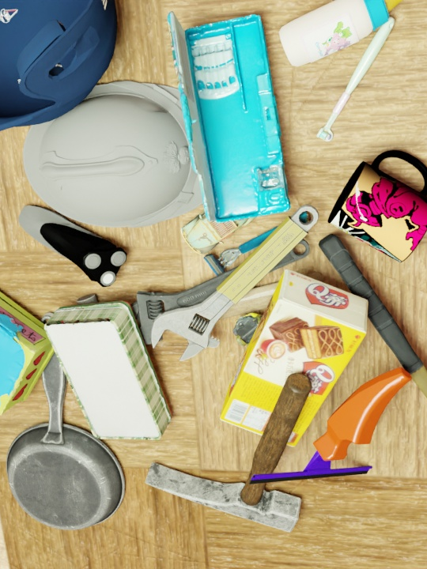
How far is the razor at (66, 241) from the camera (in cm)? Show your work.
Edge pixels: (20, 214), (118, 270)
Real size across the line of sight ≈ 14.9 cm
Size in pixels = sqrt((118 - 20)^2 + (270 - 214)^2) = 113 px
Focal length ≈ 730 px
Depth = focal length * real size / size in pixels = 730 * 14.9 / 113 = 96.3 cm
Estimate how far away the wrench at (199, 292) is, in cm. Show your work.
Edge pixels: (140, 330), (304, 239)
Real size across the line of sight ≈ 24.0 cm
Size in pixels = sqrt((304 - 140)^2 + (330 - 239)^2) = 188 px
Depth = focal length * real size / size in pixels = 730 * 24.0 / 188 = 93.2 cm
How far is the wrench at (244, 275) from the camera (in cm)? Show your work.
Edge pixels: (151, 345), (318, 218)
Real size across the line of sight ≈ 26.3 cm
Size in pixels = sqrt((318 - 151)^2 + (345 - 218)^2) = 210 px
Depth = focal length * real size / size in pixels = 730 * 26.3 / 210 = 91.4 cm
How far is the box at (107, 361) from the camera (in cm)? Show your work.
Edge pixels: (82, 305), (133, 439)
Real size across the line of sight ≈ 19.2 cm
Size in pixels = sqrt((133 - 82)^2 + (439 - 305)^2) = 143 px
Depth = focal length * real size / size in pixels = 730 * 19.2 / 143 = 98.0 cm
